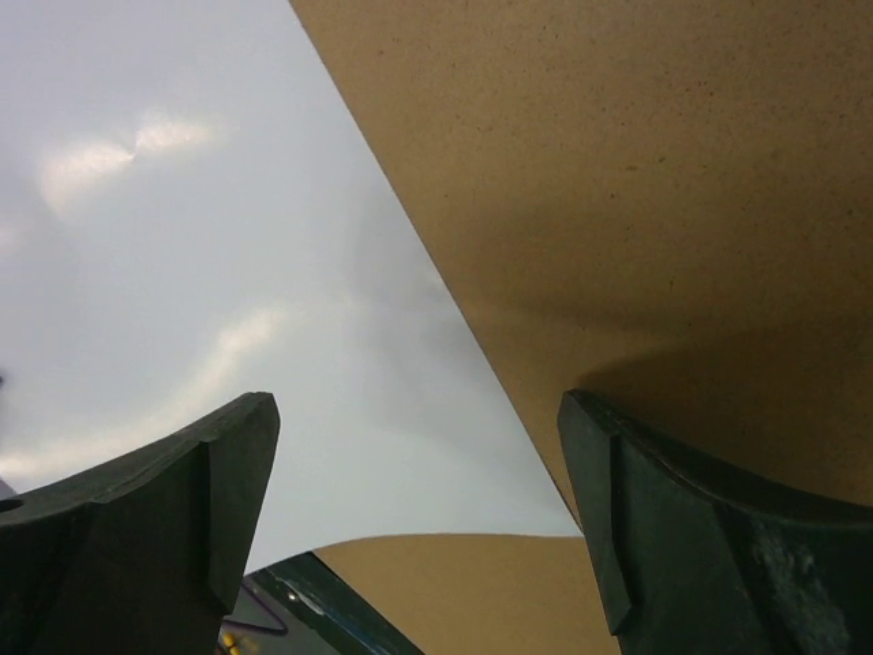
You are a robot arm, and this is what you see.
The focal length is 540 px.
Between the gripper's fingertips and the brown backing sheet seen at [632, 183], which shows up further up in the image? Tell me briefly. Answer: The brown backing sheet seen at [632, 183] is further up in the image.
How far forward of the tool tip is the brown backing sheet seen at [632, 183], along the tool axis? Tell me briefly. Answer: 16 mm more.
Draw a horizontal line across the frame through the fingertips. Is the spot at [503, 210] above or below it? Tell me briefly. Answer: In the frame, the spot at [503, 210] is above the fingertips.
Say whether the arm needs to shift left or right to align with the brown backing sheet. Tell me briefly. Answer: I'm going with right.
